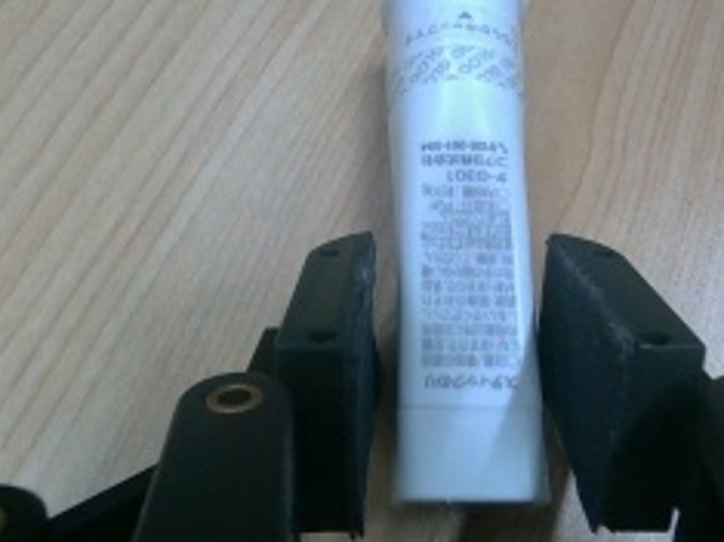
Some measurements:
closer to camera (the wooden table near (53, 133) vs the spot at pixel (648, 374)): the spot at pixel (648, 374)
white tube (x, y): (460, 210)
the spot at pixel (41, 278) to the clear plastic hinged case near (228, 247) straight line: can't see any clear plastic hinged case
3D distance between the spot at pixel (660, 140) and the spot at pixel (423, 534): 3.3 in
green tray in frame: 0
